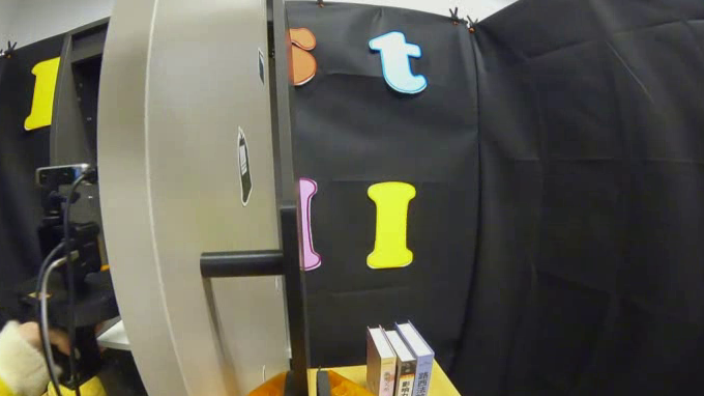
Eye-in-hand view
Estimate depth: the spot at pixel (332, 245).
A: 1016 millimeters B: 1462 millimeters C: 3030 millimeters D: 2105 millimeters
A

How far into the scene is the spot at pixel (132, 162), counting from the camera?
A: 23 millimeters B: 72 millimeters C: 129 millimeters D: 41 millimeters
B

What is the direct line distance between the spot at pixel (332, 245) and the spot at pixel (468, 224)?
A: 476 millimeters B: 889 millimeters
A

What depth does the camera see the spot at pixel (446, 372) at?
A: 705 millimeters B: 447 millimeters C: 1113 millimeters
C

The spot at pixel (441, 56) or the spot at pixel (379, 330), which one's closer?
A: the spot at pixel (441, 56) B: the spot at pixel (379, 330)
B

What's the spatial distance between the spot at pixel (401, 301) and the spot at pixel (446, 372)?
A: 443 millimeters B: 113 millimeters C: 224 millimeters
A

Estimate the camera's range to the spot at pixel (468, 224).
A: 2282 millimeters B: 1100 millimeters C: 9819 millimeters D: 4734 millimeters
B

